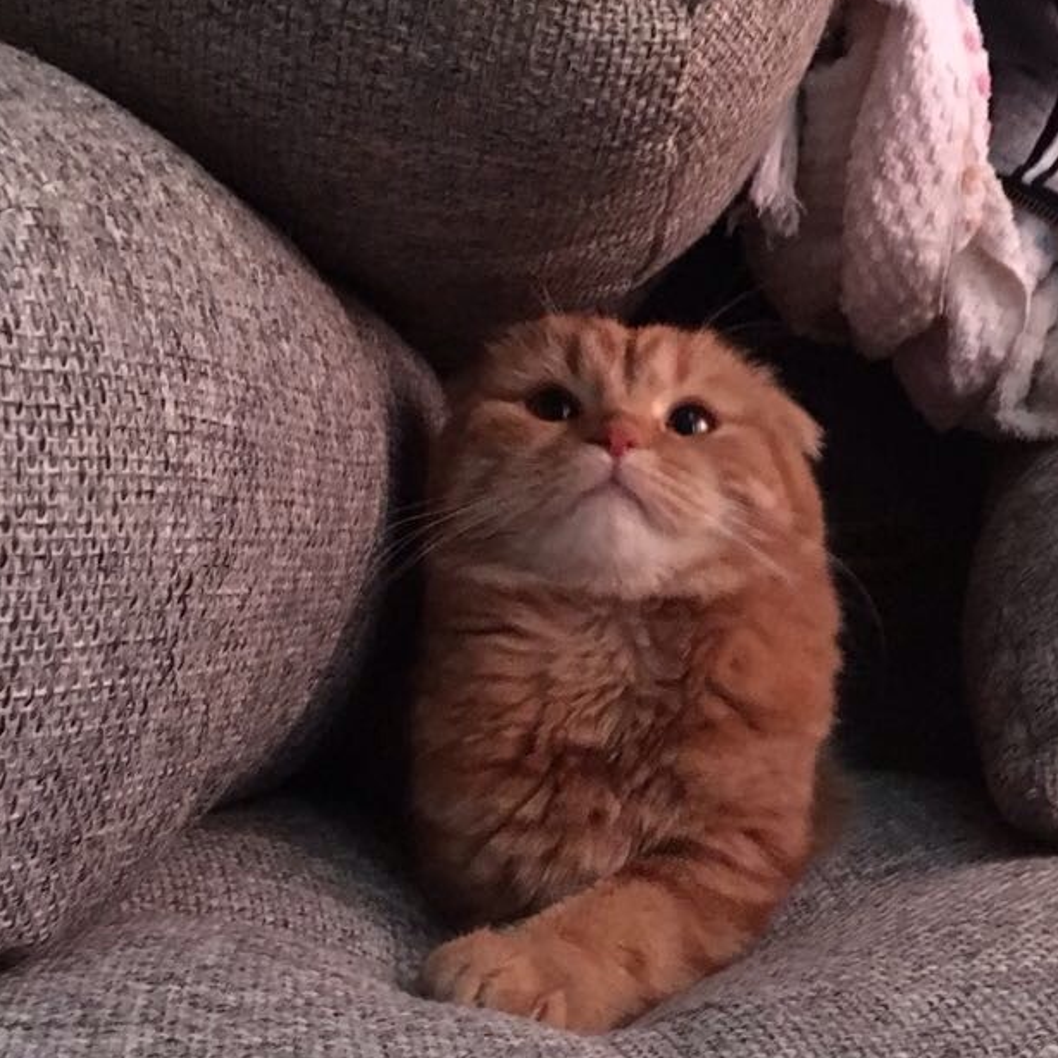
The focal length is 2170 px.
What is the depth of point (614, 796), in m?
0.747
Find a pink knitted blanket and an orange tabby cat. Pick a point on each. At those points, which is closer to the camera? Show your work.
Pink knitted blanket: at (953, 228), depth ≈ 84.4 cm
Orange tabby cat: at (619, 667), depth ≈ 75.2 cm
Comparison: 75.2 < 84.4
Closer to the camera: orange tabby cat
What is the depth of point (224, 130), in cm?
65.1
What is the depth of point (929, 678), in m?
0.976
